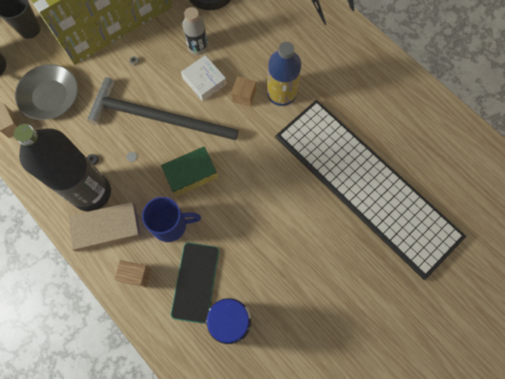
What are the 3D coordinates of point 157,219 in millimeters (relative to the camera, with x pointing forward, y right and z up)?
(1004, -201, -64)

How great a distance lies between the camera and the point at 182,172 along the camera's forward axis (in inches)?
39.28

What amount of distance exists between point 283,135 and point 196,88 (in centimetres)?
22.5

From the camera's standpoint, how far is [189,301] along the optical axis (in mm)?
949

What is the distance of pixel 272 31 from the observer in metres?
1.15

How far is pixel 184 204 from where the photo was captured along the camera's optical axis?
1.02 meters

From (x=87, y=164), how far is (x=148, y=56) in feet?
1.20

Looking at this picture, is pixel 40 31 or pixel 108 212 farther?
pixel 40 31

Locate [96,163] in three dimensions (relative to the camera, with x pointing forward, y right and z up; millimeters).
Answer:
(1046, -343, 56)

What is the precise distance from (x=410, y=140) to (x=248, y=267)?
45.7cm

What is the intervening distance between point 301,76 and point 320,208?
1.042ft

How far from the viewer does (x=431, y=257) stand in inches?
37.90

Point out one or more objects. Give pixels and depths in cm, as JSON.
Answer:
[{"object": "plate", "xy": [46, 91], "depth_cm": 109.7}, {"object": "mug", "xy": [166, 218], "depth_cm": 100.5}]

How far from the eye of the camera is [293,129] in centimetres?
105.0

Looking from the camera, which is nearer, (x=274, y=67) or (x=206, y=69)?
(x=274, y=67)

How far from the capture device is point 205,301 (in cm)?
94.9

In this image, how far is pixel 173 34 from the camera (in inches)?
45.08

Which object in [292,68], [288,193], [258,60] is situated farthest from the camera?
[258,60]
